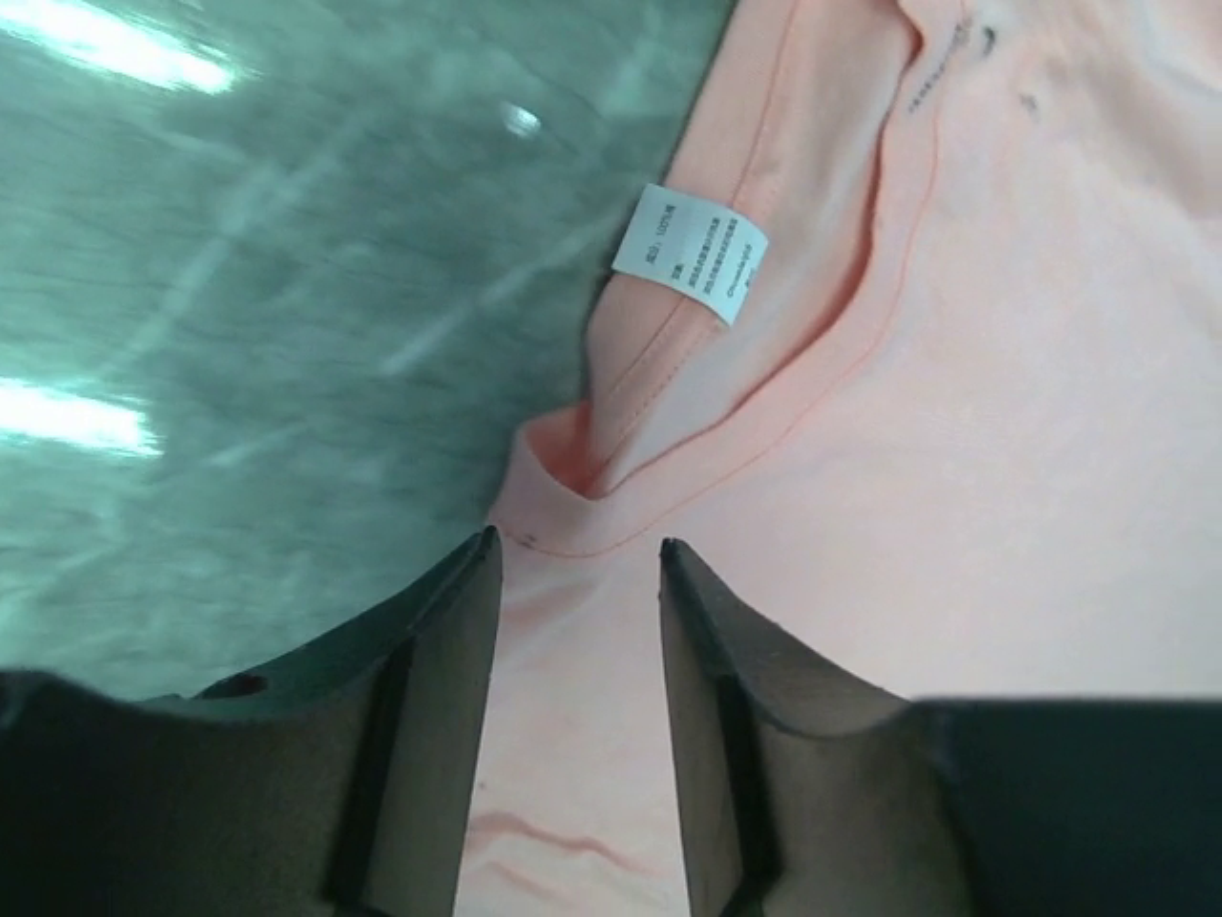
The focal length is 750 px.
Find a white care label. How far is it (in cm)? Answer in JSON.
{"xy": [684, 243], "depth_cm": 18.7}
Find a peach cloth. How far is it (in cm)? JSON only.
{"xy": [944, 449], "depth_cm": 26.5}
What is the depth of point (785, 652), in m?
0.09
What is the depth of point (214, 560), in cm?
18.1
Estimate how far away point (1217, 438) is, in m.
0.34
